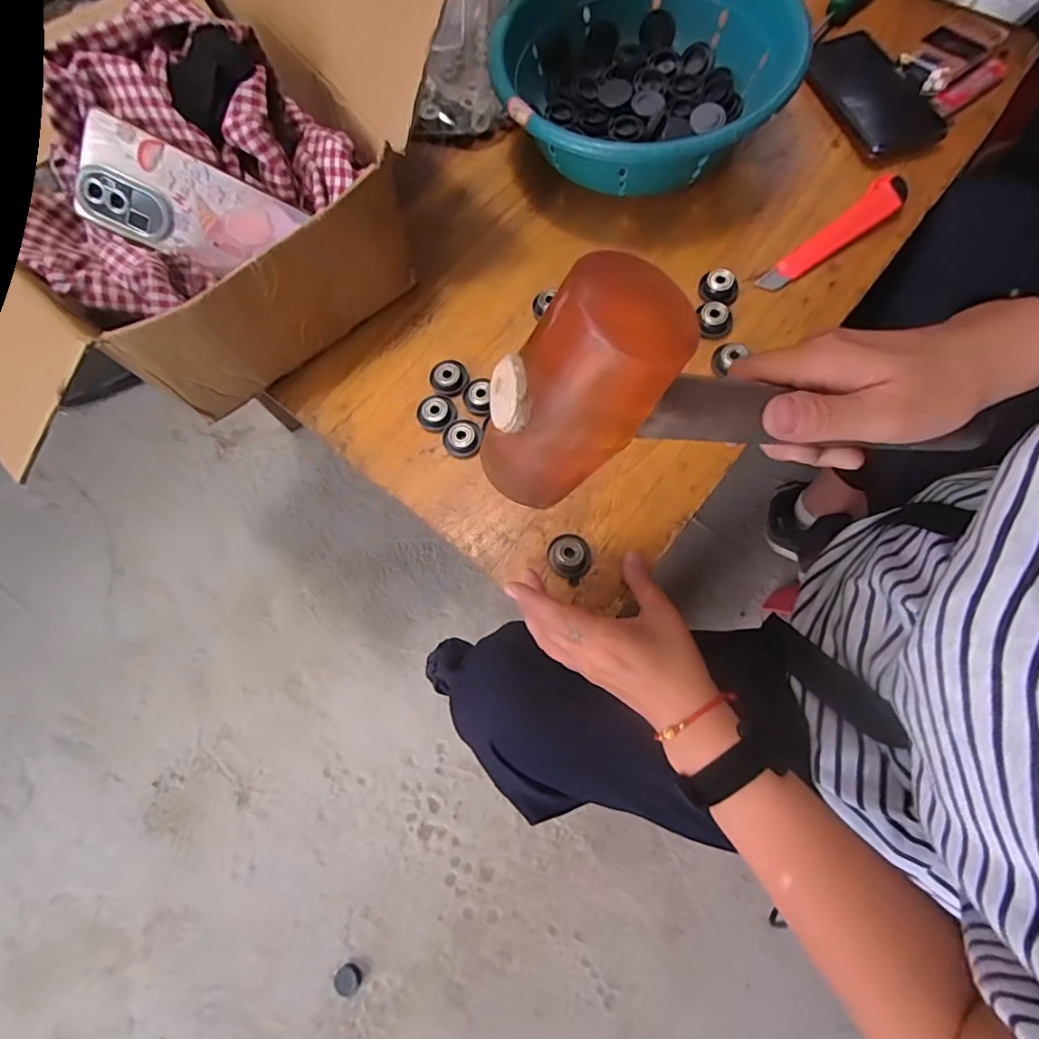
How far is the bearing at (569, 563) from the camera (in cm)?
40.7
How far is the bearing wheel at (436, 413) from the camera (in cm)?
45.3
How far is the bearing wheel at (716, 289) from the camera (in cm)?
46.2
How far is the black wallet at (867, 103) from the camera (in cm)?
51.6
